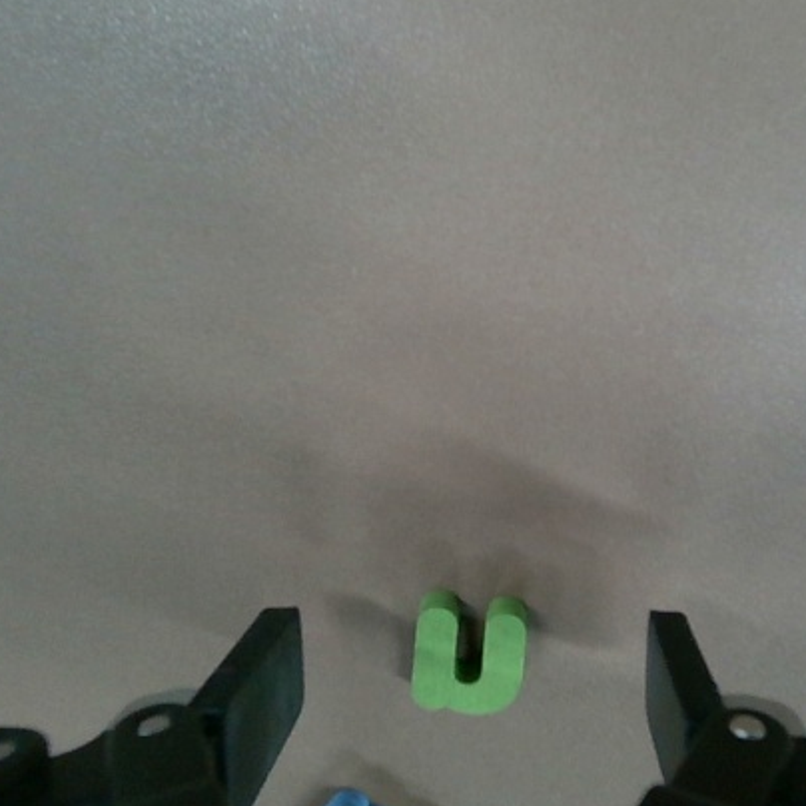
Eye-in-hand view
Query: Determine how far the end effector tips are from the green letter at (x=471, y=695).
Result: 0.2 in
